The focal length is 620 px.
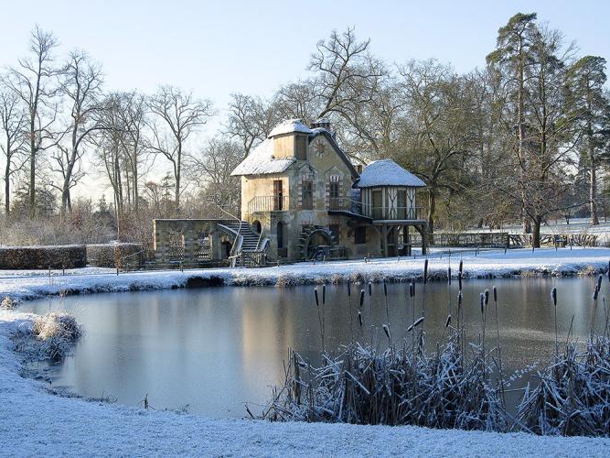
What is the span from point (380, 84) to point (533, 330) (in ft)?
111

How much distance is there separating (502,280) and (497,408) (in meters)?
18.5

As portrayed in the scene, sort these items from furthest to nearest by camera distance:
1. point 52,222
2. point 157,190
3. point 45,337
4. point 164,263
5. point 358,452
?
1. point 157,190
2. point 52,222
3. point 164,263
4. point 45,337
5. point 358,452

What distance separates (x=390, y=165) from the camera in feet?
115

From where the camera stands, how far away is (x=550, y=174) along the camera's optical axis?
34.8m

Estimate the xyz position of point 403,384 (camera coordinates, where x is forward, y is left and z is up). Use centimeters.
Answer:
(734, -119, -186)

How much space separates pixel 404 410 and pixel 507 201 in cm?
2921

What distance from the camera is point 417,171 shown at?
1559 inches

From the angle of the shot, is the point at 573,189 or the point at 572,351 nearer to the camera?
the point at 572,351

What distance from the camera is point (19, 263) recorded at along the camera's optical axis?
101ft

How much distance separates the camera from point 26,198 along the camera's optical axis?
43.9m

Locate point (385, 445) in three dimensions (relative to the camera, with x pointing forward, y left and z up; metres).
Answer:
(5.65, -0.74, -1.99)

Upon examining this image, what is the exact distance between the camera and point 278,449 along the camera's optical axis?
5604mm

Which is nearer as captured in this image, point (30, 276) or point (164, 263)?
point (30, 276)

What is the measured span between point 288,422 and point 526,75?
115ft

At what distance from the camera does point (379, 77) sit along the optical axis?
44.4 meters

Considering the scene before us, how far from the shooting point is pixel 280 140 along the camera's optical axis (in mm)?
32946

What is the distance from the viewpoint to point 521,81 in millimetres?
36226

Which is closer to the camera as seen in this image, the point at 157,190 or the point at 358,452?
the point at 358,452

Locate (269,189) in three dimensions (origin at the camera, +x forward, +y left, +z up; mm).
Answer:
(32786, 1872, 2108)

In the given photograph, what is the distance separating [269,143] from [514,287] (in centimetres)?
1680

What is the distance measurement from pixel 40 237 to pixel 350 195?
56.3 feet

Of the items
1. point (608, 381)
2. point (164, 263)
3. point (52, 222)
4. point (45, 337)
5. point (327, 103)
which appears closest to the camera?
point (608, 381)
